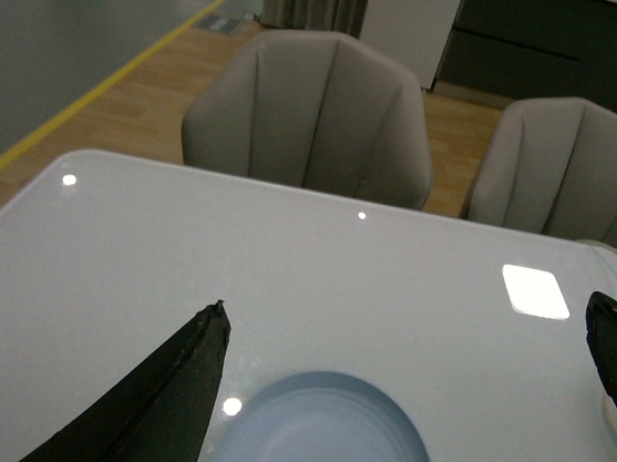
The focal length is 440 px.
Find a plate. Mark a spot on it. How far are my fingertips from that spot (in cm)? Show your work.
Where the fingertips would meet: at (394, 297), depth ~ 10.2 cm
Plate: at (314, 417), depth ~ 43.4 cm
Ahead = object depth - fingertip depth = 43.4 - 10.2 = 33.2 cm
Right of the fingertips ~ -5.0 cm
Down from the fingertips ~ 18.8 cm
Distance = sqrt(ahead**2 + right**2 + down**2) = sqrt(33.2**2 + (-5.0)**2 + 18.8**2) = 38.5 cm
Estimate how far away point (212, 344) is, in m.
0.091
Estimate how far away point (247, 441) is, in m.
0.397
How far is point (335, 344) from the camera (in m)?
0.512
